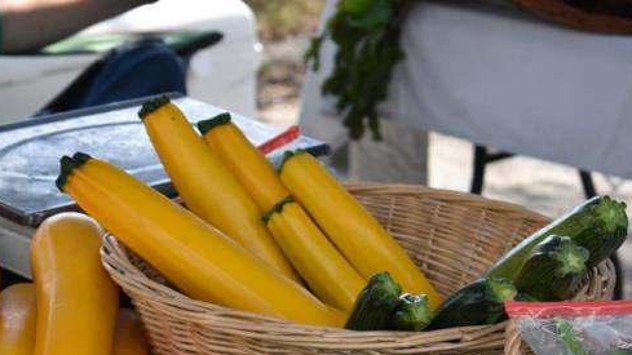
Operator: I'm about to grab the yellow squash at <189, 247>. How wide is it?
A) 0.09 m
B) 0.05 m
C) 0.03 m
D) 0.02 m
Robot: B
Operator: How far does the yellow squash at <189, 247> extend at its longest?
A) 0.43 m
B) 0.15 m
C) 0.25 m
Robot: C
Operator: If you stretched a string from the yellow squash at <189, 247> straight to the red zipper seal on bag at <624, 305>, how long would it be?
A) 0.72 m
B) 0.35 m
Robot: B
